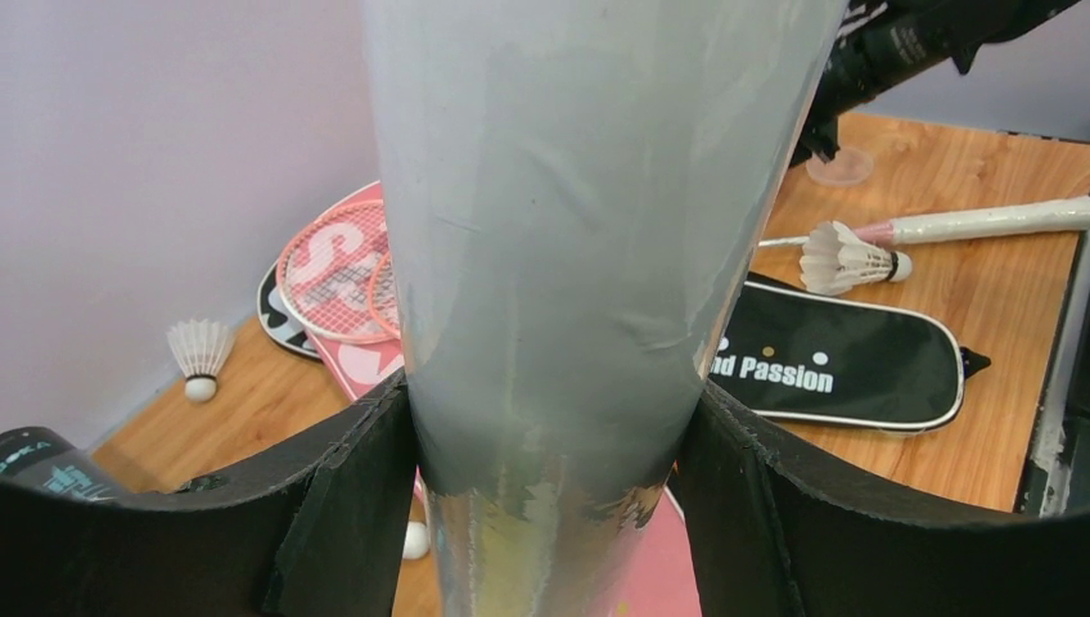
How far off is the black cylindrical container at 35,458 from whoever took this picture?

roughly 44.4 centimeters

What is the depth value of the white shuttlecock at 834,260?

roughly 47.3 centimeters

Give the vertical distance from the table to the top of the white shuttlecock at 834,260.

roughly 6.0 centimeters

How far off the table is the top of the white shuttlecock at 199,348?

roughly 5.4 centimeters

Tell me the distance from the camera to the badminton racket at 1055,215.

roughly 48.1 centimeters

